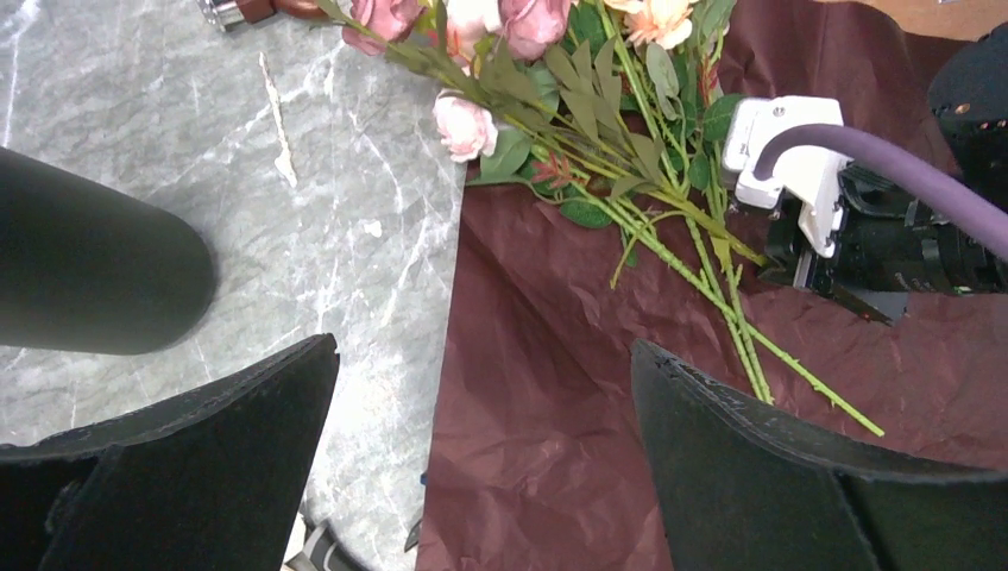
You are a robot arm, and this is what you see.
Q: Please work out how wide the pink rose seen at <467, 127> is.
[A] 16 cm [B] 8 cm [C] 4 cm [D] 2 cm
A: C
Q: At what distance from the camera does the pink rose seen at <467, 127> appear?
[A] 9 cm [B] 67 cm [C] 17 cm [D] 34 cm
A: D
